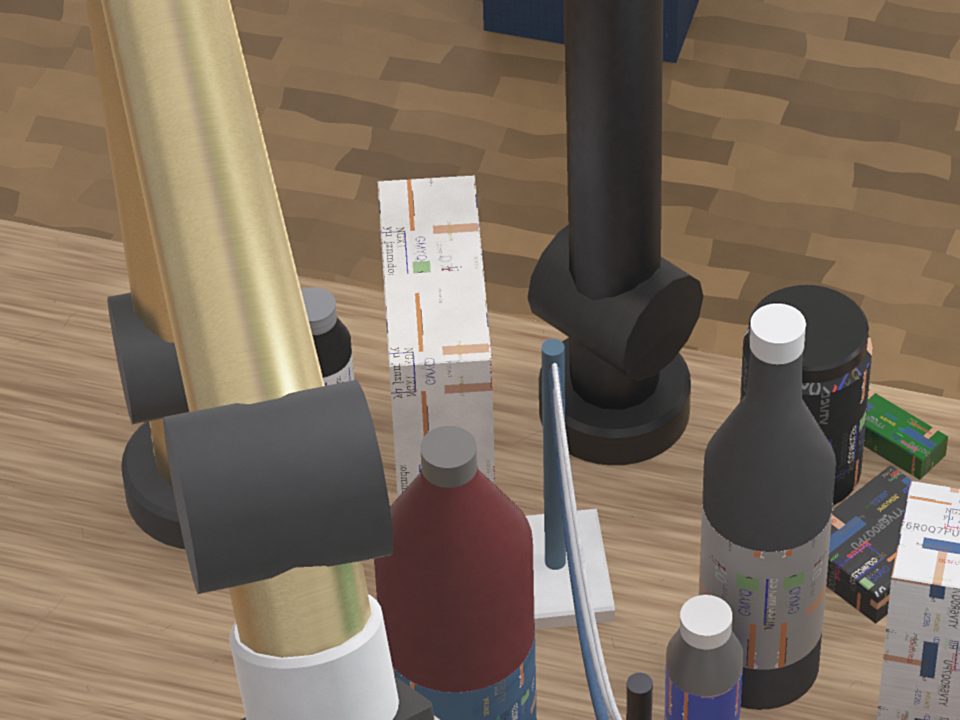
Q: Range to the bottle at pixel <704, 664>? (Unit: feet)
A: Roughly 6.3 ft.
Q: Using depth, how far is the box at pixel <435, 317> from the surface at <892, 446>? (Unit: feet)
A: Looks like 1.1 ft.
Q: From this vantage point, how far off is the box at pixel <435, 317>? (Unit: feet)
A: 6.5 ft from the camera.
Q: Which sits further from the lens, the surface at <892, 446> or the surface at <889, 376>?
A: The surface at <889, 376>.
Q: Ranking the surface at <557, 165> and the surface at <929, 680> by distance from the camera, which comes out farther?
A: The surface at <557, 165> is the farther one.
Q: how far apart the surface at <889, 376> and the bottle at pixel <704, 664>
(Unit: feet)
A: Roughly 4.9 ft.
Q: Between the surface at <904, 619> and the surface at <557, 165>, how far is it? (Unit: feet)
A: Somewhere around 5.9 ft.
